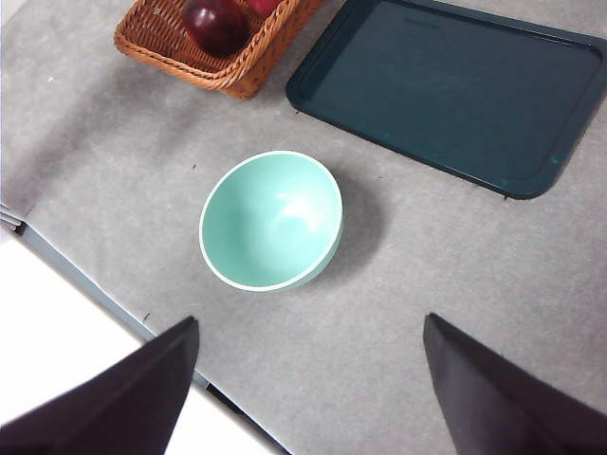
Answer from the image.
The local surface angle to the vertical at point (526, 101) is 89 deg.
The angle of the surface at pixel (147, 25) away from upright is 23 deg.
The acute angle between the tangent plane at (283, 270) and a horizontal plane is 32 deg.
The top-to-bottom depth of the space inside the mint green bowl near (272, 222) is 0.05 meters.
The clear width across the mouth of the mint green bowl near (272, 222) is 0.11 meters.
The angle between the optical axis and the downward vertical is 29 deg.
